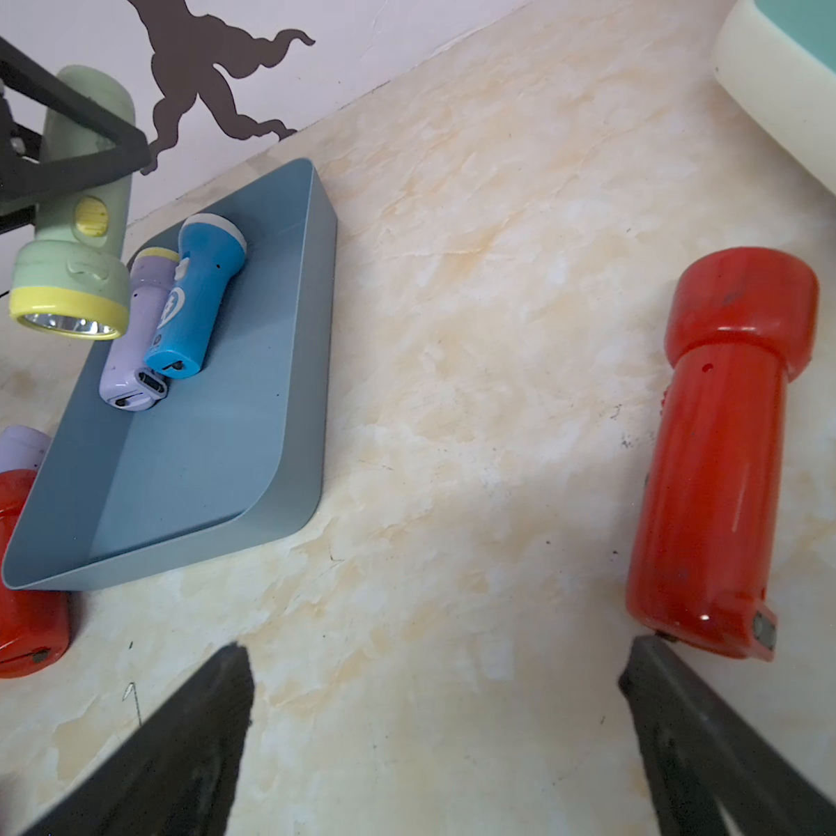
How far is the blue flashlight near <212, 245> from the fingertips, broken down into sideways, up-down and forward-back? Measure in cm. Format: JSON Use signs: + is right and down and forward.
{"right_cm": -17.5, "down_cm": -3.2, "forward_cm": 30.1}
Horizontal alignment with the grey-blue tray near <180, 483> requires moving which way, left or right? Format: JSON
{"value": "left"}
Suppose you drive the end effector forward by 25 centimetres. Would you still come up short of the grey-blue tray near <180, 483>? Format: JSON
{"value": false}
